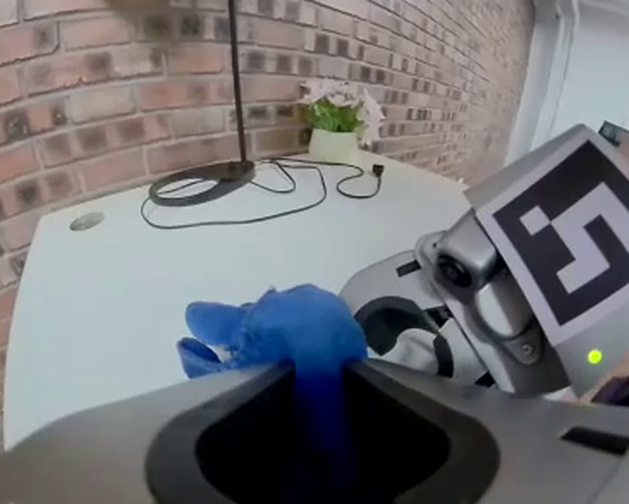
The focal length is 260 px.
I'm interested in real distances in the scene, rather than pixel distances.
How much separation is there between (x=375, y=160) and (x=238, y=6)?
18.94 inches

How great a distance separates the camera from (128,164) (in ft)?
1.304

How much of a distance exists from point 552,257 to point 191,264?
29.7 cm

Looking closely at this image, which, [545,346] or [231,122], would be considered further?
[231,122]

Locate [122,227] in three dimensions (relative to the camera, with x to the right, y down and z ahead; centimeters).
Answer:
(-27.0, -3.0, 31.5)

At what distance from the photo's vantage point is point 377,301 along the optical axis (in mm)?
142

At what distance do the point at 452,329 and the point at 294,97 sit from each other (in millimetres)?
615

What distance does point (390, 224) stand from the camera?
371 mm

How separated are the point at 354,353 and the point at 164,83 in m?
0.518

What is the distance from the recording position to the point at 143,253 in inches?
10.90

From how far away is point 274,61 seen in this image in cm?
47.7

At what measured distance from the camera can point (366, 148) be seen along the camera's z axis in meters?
0.827

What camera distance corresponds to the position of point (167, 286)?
0.785ft

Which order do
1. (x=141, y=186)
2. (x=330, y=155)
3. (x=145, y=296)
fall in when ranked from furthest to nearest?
(x=330, y=155), (x=141, y=186), (x=145, y=296)

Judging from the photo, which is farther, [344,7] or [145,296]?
[344,7]

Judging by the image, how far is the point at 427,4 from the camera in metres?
0.662

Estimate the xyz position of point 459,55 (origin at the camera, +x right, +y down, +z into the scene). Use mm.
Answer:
(716, -951, 956)

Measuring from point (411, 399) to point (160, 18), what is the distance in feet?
1.884

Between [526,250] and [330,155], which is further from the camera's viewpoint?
[330,155]

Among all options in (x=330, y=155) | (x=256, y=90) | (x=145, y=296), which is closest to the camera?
(x=145, y=296)

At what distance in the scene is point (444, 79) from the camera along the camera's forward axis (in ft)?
3.138

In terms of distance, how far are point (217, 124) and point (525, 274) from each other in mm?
555

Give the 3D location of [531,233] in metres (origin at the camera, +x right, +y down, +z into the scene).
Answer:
(0.084, -0.006, 0.083)
